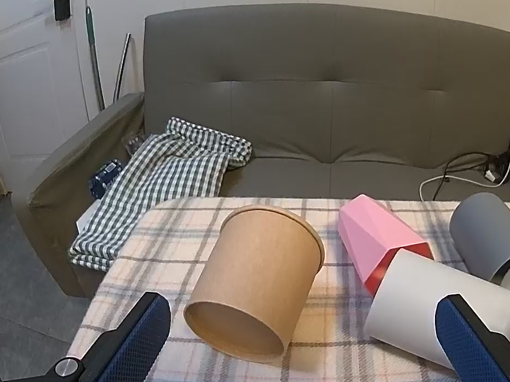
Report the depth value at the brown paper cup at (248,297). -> The depth is 19.3 cm.
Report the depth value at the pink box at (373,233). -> The depth is 27.2 cm.
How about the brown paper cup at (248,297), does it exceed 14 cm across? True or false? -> false
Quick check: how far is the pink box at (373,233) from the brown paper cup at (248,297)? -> I get 12.4 cm.
